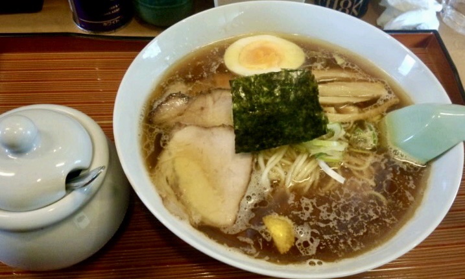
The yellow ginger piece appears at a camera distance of 33 centimeters.
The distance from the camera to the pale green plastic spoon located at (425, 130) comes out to 35 centimeters.
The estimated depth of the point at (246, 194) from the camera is 35 centimeters.
